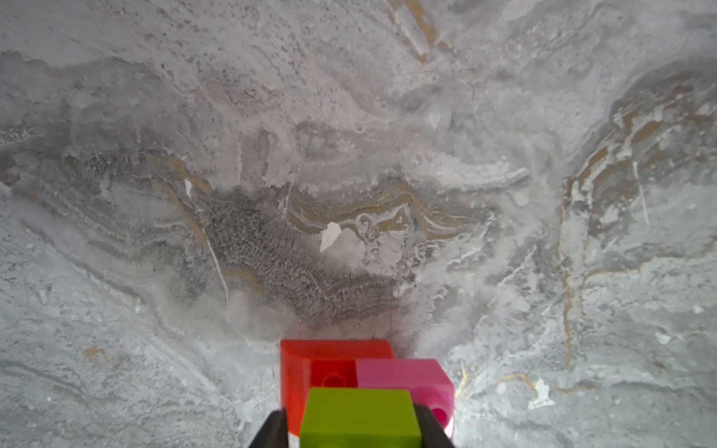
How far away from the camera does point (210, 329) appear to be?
128 mm

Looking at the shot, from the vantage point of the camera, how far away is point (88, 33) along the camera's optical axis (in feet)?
0.403

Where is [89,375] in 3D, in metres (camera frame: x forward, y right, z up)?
(0.126, -0.118, -0.062)

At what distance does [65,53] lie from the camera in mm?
122

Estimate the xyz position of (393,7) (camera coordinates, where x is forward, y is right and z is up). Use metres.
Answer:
(0.129, 0.014, 0.080)

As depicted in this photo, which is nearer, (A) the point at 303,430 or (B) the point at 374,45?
(A) the point at 303,430

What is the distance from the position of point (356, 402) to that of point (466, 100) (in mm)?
115

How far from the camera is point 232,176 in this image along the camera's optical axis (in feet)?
0.418

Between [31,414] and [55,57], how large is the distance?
0.466 ft

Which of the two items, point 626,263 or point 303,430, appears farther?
point 626,263

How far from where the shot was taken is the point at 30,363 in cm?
12.5

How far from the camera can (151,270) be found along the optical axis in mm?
126

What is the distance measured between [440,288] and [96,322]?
149 mm

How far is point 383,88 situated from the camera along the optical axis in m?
0.130

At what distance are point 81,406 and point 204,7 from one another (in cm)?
16.6

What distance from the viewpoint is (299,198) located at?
12.9 cm

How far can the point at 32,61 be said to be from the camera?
0.122 metres

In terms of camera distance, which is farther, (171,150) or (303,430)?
(171,150)

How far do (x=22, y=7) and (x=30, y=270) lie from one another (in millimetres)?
97

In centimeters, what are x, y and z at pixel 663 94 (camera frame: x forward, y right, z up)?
(13.6, 12.6, 5.0)

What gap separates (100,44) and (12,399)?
146 millimetres
